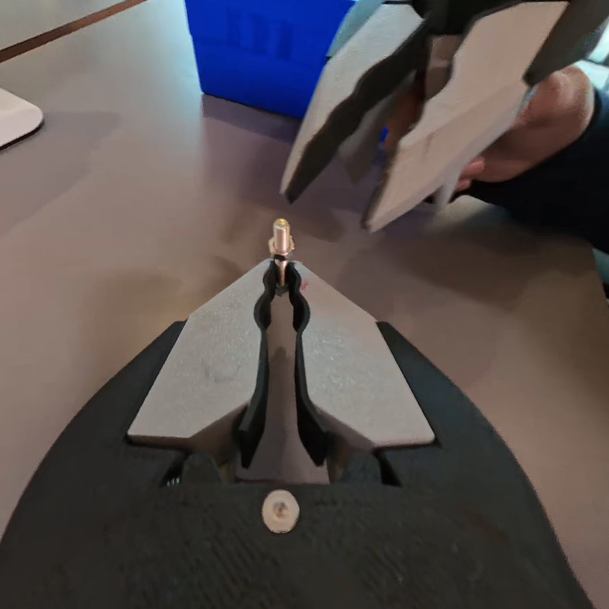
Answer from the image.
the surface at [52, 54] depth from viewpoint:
0.31 m
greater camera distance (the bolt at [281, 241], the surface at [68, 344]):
the surface at [68, 344]
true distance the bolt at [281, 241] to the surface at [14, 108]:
0.31 m
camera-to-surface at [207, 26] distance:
0.26 m
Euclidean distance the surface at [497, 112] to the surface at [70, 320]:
0.22 m
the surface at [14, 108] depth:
0.25 m
